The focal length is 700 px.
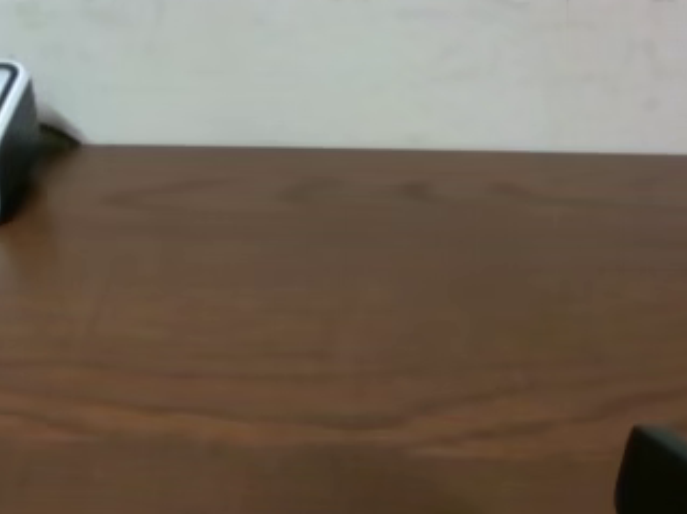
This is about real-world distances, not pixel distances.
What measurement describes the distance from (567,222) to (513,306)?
0.407 feet

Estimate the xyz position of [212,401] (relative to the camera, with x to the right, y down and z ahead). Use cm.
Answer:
(-6.6, 7.1, 34.2)

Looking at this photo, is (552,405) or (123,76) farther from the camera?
(123,76)

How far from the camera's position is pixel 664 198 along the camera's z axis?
568 mm

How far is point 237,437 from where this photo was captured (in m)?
0.32

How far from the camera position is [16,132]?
0.48 meters

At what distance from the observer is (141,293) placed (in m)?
0.41

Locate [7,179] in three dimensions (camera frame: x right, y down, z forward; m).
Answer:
(-0.237, -0.055, 0.466)

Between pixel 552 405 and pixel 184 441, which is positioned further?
pixel 552 405

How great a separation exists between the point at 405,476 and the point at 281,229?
0.22m

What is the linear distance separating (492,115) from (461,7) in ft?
0.31

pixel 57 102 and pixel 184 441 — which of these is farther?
pixel 57 102

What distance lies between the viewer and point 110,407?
33.1 centimetres

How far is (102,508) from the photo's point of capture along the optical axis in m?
0.28

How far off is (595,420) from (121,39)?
17.43 inches

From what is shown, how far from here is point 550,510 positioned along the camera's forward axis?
30.6cm

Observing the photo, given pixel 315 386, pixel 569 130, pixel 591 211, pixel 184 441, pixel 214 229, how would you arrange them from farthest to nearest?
pixel 569 130, pixel 591 211, pixel 214 229, pixel 315 386, pixel 184 441

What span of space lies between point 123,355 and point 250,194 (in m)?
0.20

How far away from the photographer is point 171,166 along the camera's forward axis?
56.4cm

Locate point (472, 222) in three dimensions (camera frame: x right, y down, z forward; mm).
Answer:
(90, -25, 516)

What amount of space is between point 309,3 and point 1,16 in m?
0.25

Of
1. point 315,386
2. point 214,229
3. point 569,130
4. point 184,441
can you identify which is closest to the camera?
point 184,441

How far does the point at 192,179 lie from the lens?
0.55 meters
